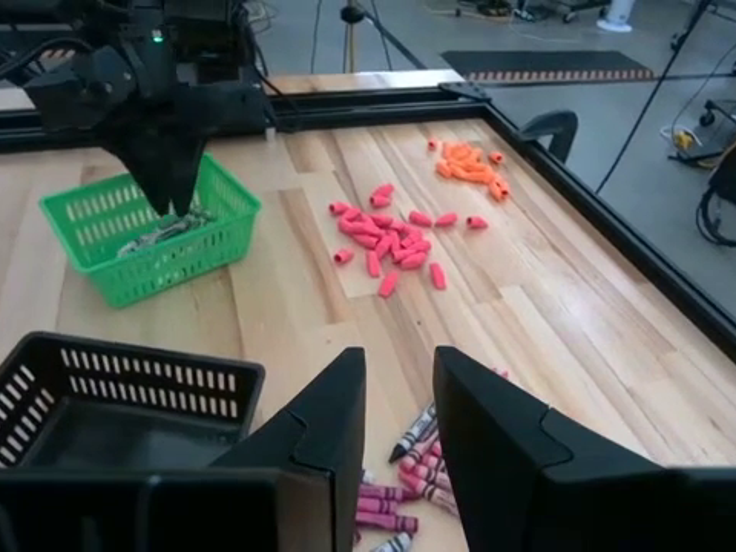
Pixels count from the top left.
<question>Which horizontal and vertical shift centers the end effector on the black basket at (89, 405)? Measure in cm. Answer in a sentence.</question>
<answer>Lining up the fingers on the black basket means moving them 19.4 centimetres to the left and 14.1 centimetres down.</answer>
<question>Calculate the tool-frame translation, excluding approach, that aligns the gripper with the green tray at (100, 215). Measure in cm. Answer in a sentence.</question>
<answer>Aligning the claw with the green tray at (100, 215) in gripper coordinates takes 24.4 centimetres to the left and 4.6 centimetres down.</answer>
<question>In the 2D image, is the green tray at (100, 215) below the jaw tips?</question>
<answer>No.</answer>
